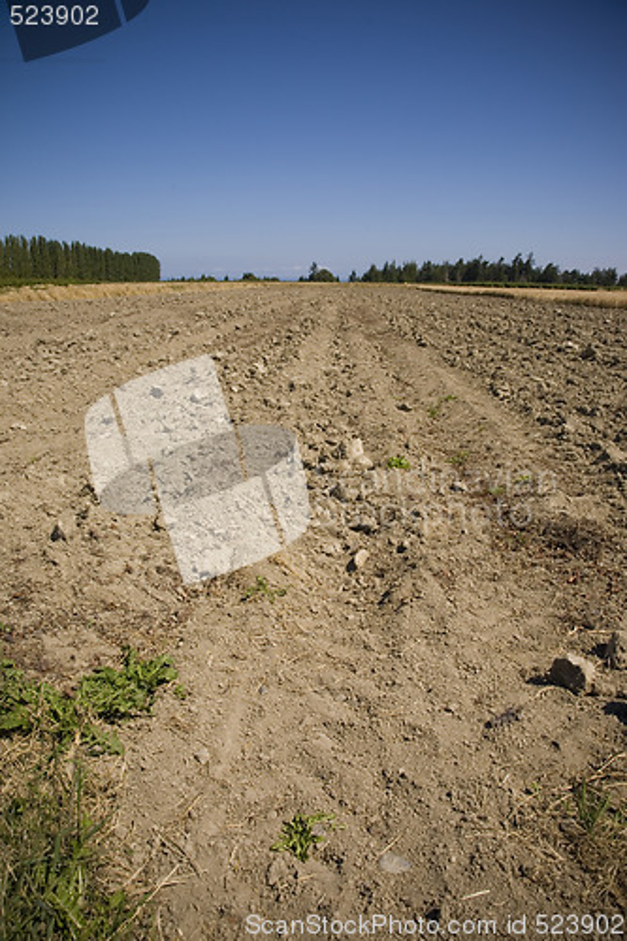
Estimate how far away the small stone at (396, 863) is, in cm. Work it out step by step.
Endpoints: (378, 864), (410, 864)
Real size ≈ 12.1 cm
Size in the image = 410 − 378 = 32 px
Focal length ≈ 500 px
Depth = focal length × real size / size in the image = 500 × 12.1 / 32 = 189.1 cm
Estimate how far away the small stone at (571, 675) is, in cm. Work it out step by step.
Endpoints: (551, 665), (594, 682)
Real size ≈ 24.5 cm
Size in the image = √((594 − 551)² + (682 − 665)²) = 46 px
Depth = focal length × real size / size in the image = 500 × 24.5 / 46 = 266.3 cm
